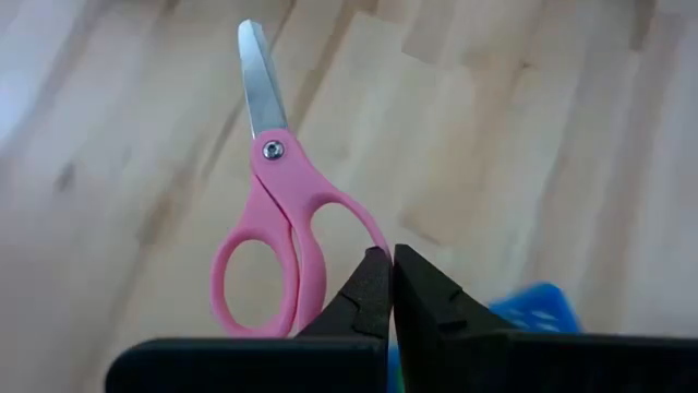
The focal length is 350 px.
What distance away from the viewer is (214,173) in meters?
0.240

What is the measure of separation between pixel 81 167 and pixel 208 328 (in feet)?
0.455

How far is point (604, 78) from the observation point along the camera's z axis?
0.895 feet

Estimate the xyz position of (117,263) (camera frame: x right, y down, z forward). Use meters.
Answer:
(-0.151, 0.041, 0.226)

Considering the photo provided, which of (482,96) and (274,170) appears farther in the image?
(482,96)

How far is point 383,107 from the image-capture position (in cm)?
25.6

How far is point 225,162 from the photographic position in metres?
0.242

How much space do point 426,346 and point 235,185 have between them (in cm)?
20.1

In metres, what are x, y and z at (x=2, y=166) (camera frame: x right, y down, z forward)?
(-0.232, -0.022, 0.233)

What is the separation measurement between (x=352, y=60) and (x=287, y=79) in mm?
50

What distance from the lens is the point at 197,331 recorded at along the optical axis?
22.1 cm

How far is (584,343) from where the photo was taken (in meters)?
0.035

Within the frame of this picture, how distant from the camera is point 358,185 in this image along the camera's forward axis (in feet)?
0.801

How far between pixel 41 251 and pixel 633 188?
0.409 metres

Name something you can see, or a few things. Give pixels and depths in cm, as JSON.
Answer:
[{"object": "blades", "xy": [260, 75], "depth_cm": 13.4}]

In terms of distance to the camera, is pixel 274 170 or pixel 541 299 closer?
pixel 274 170

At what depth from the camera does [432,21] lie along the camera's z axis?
27.2 cm
